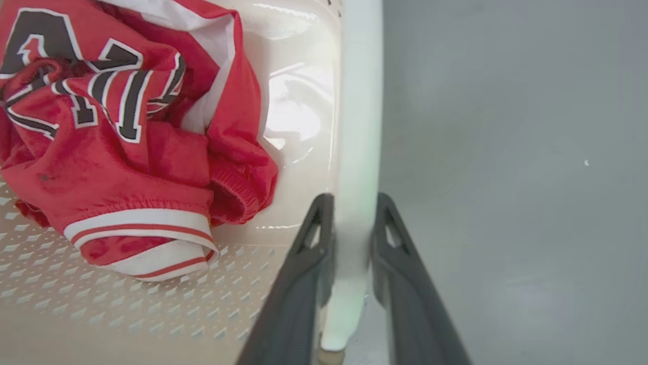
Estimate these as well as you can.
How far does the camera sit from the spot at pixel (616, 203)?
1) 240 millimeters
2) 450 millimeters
1)

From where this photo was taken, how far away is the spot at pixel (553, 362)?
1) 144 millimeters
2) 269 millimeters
2)

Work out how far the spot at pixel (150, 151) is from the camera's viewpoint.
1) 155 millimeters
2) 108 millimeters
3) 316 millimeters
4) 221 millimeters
4)

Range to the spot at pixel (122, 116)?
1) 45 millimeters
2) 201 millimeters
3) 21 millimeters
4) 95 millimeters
2)

